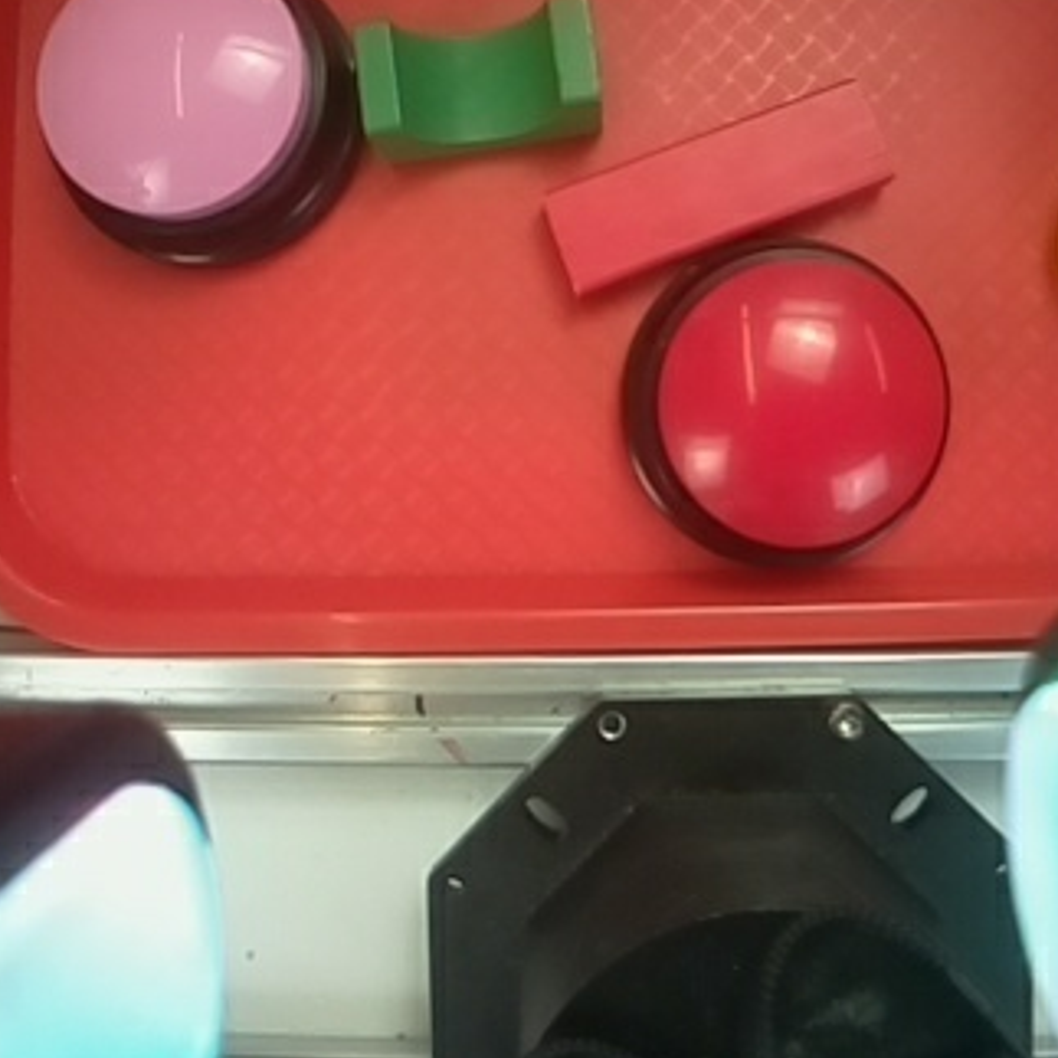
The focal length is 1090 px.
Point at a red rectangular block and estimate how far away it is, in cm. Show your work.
Pixel: (728, 181)
Edges: (557, 246), (876, 126)
Apparent size = √((876 − 557)² + (246 − 126)²) = 341 px
Actual size ≈ 9.4 cm
Depth = focal length × actual size / apparent size = 1090 × 9.4 / 341 = 30.0 cm
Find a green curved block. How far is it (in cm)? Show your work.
Pixel: (519, 83)
Edges: (363, 95), (593, 62)
Apparent size = √((593 − 363)² + (95 − 62)²) = 232 px
Actual size ≈ 6.2 cm
Depth = focal length × actual size / apparent size = 1090 × 6.2 / 232 = 29.1 cm
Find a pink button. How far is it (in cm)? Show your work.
Pixel: (175, 60)
Edges: (37, 83), (309, 83)
Apparent size = 309 − 37 = 272 px
Actual size ≈ 7.5 cm
Depth = focal length × actual size / apparent size = 1090 × 7.5 / 272 = 30.1 cm
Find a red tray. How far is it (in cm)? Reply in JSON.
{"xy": [342, 443], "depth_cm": 30.5}
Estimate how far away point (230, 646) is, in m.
0.291
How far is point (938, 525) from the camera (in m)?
0.303
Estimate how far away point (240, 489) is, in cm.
30.4
